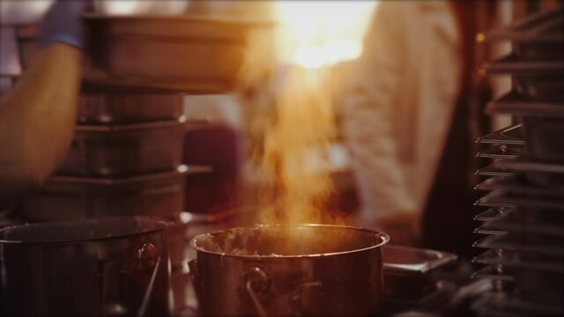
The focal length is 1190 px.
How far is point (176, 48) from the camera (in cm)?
217.5
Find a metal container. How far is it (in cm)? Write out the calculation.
Location: (159, 50)
Opposite edges: (20, 47), (244, 54)
Size in the image = √((244 − 20)² + (54 − 47)²) = 224 px
Actual size ≈ 41.4 cm
Depth = focal length × actual size ÷ size in the image = 1190 × 41.4 ÷ 224 = 219.9 cm
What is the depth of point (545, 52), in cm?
153.1
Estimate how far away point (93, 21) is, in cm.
222.4
